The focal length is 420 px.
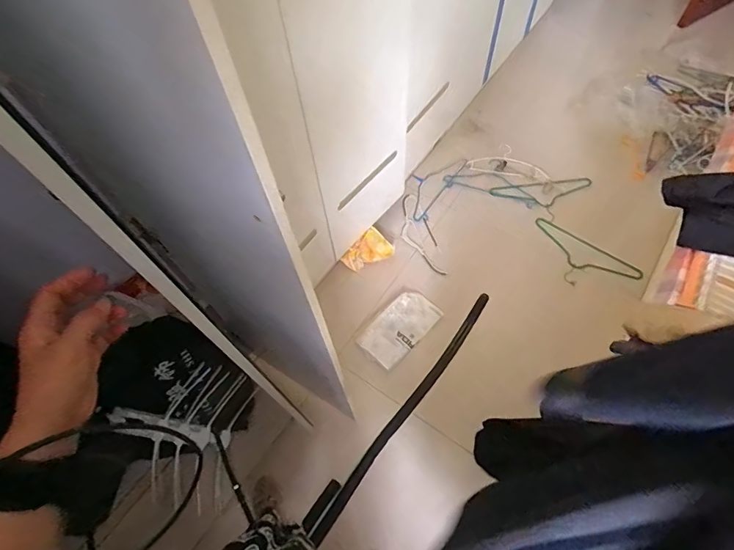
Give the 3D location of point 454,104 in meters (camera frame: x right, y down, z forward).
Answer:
(0.407, -0.793, 1.940)

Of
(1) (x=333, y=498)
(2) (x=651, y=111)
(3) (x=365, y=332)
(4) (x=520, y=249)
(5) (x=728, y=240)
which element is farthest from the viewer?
(2) (x=651, y=111)

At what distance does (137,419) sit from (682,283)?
148.6cm

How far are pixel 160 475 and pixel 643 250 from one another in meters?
2.134

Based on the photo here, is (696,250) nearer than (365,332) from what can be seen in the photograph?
Yes

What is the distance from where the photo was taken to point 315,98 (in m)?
1.034

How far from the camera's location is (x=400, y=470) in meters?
1.316

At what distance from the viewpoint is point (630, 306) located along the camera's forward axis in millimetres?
1462

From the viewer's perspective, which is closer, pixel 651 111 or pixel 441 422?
pixel 441 422

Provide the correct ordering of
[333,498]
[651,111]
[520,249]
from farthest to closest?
[651,111]
[520,249]
[333,498]

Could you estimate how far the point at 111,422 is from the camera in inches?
45.15

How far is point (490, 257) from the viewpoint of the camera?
1.651 m

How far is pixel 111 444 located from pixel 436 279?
1156mm

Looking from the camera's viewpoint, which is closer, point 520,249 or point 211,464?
point 211,464

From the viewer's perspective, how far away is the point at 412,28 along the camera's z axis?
1.217 metres

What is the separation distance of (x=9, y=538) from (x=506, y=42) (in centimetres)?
242.7

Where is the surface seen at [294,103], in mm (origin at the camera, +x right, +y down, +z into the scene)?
(-170, -403, 983)

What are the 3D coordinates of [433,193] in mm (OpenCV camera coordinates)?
(284, -347, 1787)

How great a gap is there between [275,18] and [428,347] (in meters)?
1.056

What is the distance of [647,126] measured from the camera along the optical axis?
1.960 meters

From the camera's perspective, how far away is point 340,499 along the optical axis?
1.242 meters

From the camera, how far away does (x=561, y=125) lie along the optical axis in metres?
2.083

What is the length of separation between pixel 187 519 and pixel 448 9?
71.59 inches
